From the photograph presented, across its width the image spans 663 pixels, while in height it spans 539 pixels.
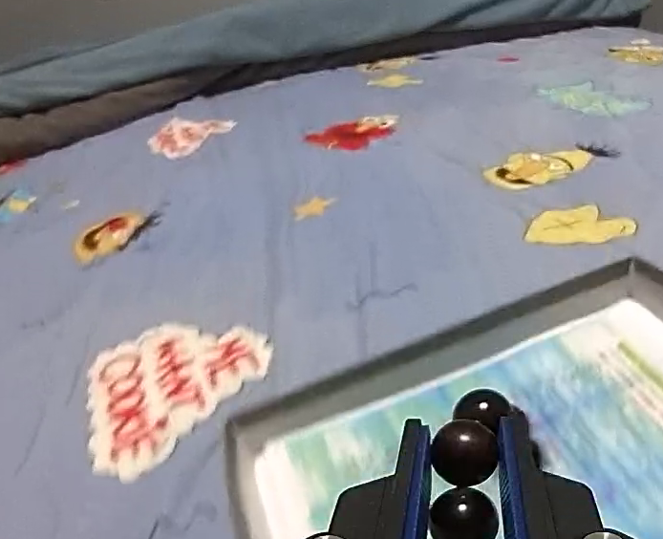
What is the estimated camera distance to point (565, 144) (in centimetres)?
63.2

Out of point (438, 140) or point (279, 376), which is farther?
point (438, 140)

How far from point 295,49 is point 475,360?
0.901 meters

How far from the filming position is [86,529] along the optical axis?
0.317 metres

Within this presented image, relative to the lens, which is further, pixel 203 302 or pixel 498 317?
pixel 203 302

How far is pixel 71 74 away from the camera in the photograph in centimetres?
104.9

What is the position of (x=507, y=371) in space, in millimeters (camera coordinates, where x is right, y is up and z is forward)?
(110, -64, 354)

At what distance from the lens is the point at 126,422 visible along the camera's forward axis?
0.391 metres

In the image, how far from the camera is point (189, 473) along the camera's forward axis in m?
0.342

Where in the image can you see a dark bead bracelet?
[463,453]

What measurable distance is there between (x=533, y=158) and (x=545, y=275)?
0.761 feet

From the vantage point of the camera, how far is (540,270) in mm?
435

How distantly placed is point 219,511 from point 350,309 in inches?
7.58

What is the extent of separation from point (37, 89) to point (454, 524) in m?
1.179

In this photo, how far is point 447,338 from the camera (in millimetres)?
355

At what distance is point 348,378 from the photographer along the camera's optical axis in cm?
34.8

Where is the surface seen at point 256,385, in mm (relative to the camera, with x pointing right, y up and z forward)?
(-53, -79, 400)

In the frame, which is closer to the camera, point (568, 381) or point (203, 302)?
point (568, 381)
